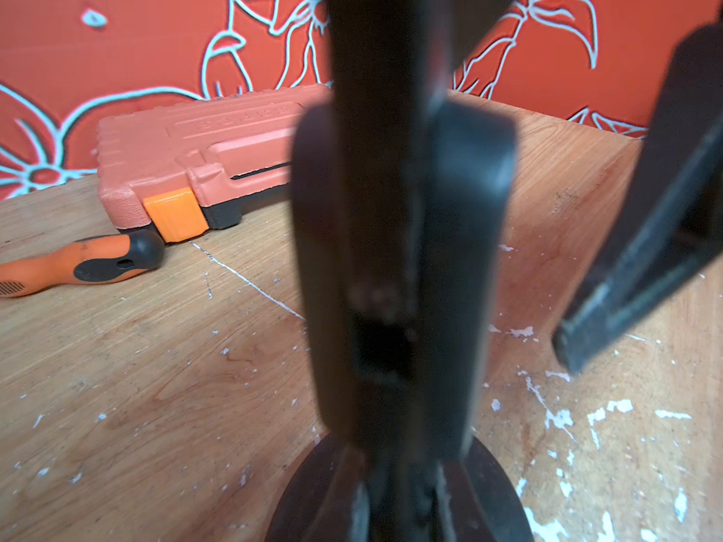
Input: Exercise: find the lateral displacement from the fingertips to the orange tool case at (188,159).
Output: left 18.5 centimetres
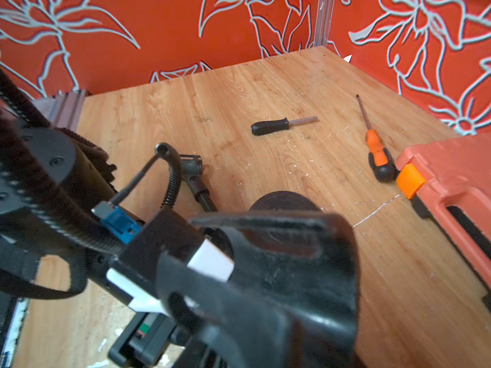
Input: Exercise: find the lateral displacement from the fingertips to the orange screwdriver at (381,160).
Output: right 17.4 centimetres
